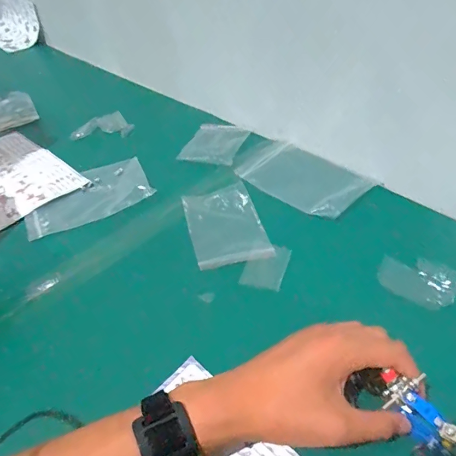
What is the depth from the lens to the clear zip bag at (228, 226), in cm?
48.5
